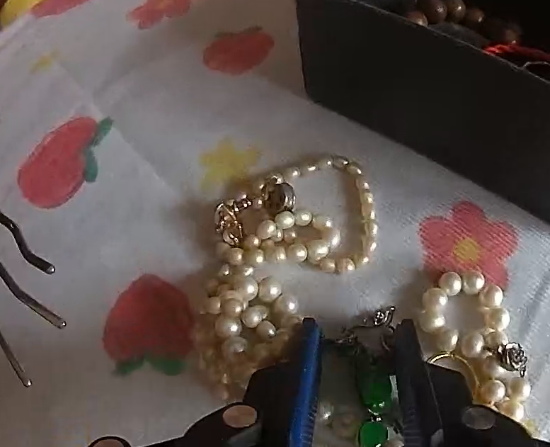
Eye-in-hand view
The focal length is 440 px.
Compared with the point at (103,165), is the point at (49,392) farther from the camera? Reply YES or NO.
NO.
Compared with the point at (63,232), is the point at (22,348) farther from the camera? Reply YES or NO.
NO.
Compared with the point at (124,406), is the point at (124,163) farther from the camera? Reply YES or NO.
YES.
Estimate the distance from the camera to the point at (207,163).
169 mm.
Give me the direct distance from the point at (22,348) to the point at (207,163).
103 mm.
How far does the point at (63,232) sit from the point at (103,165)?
34 mm.
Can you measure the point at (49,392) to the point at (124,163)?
96 mm.
